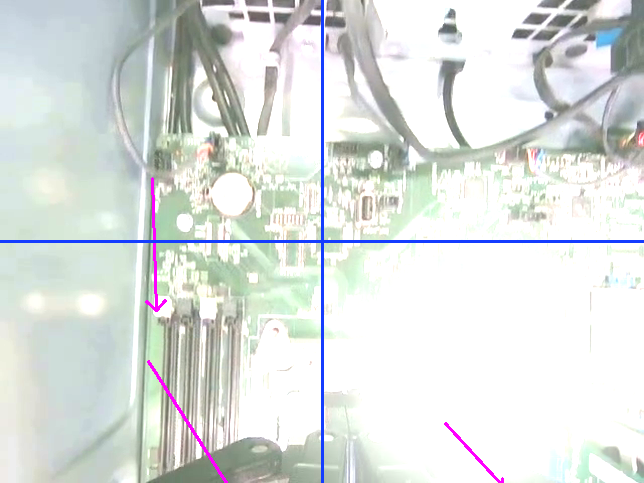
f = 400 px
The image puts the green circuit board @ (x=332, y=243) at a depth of 0.201 metres.
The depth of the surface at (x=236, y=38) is 0.220 metres.
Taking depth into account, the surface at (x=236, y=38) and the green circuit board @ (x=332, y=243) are 0.127 metres apart.
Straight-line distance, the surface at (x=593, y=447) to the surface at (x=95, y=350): 0.214 metres.
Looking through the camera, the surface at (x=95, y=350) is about 0.153 metres away.
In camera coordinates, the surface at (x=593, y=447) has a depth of 0.174 metres.
